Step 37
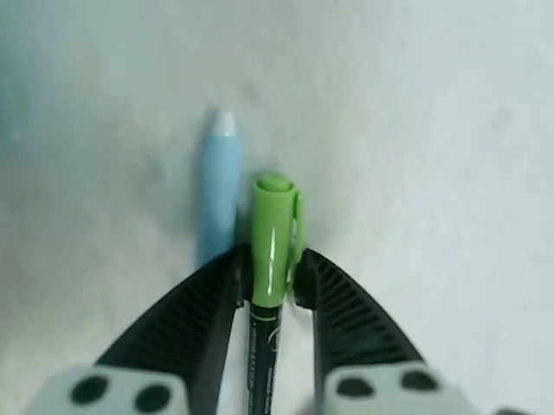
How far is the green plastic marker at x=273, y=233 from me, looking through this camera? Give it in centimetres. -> About 12.9 centimetres.
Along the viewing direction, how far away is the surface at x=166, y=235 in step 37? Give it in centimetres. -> About 13.6 centimetres.
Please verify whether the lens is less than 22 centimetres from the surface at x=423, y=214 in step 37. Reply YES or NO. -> YES.
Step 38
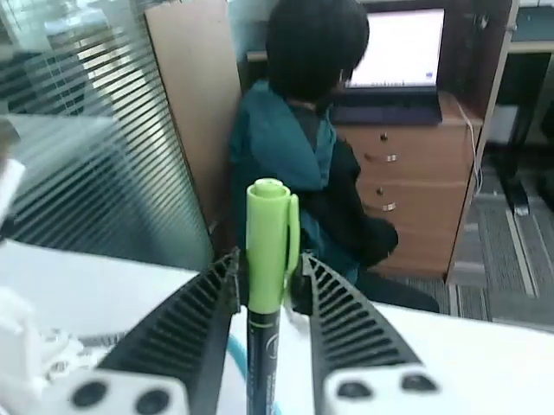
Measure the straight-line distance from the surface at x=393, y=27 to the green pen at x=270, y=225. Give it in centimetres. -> About 156.5 centimetres.
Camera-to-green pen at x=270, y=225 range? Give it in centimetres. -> About 12.3 centimetres.
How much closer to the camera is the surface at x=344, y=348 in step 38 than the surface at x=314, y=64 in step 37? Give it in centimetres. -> 2.4 centimetres.
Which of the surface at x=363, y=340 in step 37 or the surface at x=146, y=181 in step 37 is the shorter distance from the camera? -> The surface at x=363, y=340 in step 37.
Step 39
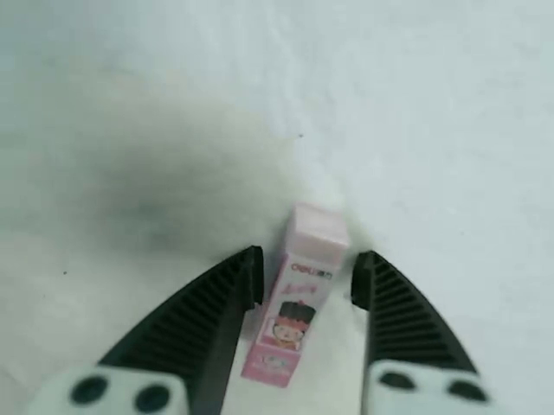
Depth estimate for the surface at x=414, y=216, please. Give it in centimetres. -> About 13.2 centimetres.
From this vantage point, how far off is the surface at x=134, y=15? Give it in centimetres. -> About 10.5 centimetres.
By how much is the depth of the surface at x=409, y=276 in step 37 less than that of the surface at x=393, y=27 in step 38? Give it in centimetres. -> 132.3 centimetres.
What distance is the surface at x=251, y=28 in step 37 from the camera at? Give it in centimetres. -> About 10.9 centimetres.
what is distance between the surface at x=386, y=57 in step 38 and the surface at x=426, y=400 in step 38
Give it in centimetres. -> About 164.2 centimetres.
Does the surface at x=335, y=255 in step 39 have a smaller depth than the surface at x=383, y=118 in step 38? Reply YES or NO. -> YES.
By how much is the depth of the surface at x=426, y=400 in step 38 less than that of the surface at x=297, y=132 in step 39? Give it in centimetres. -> 4.7 centimetres.
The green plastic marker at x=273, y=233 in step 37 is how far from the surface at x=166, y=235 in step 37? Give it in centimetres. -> About 3.8 centimetres.
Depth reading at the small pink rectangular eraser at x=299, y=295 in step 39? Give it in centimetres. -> About 12.6 centimetres.
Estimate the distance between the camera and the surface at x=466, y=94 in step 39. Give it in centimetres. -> About 11.5 centimetres.
